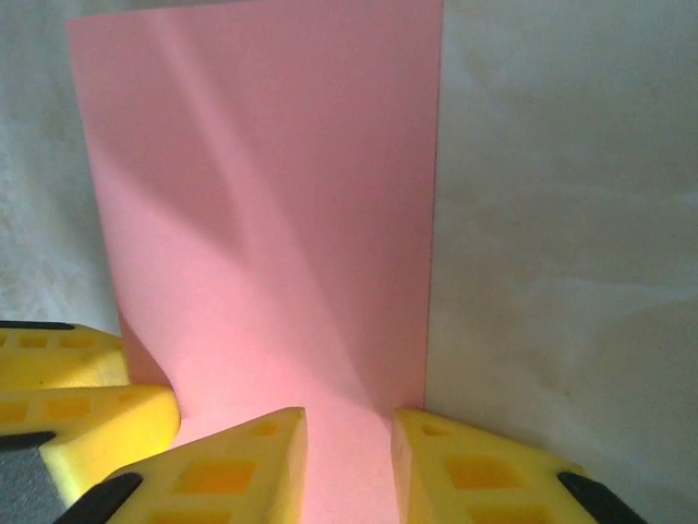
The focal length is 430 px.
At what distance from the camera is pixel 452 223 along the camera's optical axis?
0.242 feet

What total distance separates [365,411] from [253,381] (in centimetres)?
3.6

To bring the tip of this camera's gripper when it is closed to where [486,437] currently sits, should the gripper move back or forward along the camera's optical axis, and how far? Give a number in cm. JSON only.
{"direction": "back", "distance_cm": 1.9}

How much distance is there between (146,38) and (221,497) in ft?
0.35

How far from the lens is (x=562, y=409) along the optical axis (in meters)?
0.07

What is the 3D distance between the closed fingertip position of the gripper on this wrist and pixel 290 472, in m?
0.03

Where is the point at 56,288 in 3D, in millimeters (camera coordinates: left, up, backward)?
(150, -11, -218)

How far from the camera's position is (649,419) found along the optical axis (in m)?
0.06

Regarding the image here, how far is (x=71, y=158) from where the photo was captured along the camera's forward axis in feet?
0.54

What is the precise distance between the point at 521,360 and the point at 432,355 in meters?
0.02

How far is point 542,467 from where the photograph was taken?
0.211 ft

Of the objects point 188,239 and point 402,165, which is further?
point 188,239

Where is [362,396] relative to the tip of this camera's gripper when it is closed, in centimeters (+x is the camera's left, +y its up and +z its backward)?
(-0.2, 0.6, -0.3)

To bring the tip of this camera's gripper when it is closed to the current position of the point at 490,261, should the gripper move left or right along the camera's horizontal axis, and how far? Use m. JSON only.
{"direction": "right", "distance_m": 0.023}

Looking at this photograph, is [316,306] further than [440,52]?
Yes

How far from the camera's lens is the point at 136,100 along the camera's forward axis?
0.12 metres

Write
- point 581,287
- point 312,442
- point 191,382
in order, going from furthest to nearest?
point 191,382 > point 312,442 > point 581,287

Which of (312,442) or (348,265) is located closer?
(348,265)

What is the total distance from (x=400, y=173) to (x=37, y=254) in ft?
0.74

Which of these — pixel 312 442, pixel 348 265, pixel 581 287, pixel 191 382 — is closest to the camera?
pixel 581 287

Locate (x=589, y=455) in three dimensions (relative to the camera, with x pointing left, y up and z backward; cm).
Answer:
(-3.9, -3.1, -6.9)

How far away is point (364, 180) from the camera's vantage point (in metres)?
0.08

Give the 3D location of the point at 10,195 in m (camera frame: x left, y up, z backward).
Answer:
(0.181, 0.038, -0.227)

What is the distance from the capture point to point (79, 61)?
127mm

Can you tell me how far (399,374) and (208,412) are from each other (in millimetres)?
72

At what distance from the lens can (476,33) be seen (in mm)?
64

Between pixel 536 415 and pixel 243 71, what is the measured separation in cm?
8.9
